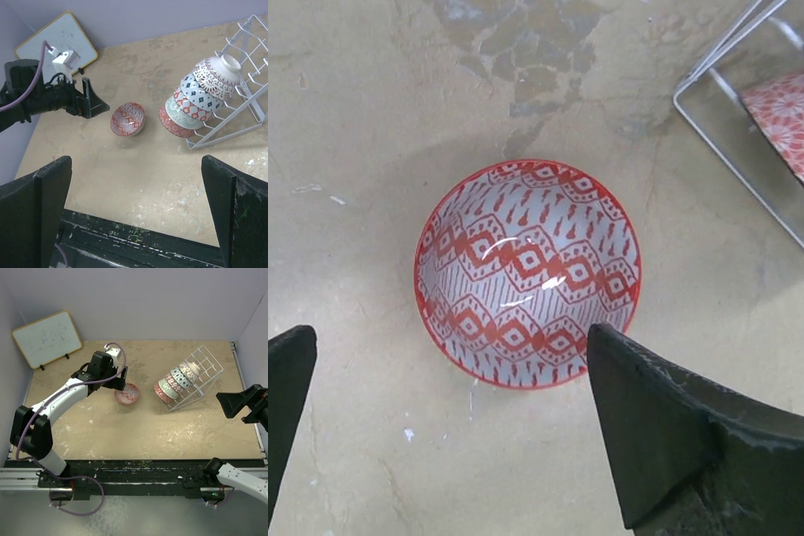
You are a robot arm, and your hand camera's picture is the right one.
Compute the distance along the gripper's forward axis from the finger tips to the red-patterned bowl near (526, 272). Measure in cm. Close to 10.2 cm.
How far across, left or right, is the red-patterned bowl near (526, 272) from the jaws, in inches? Close to 1.6 in to the right.
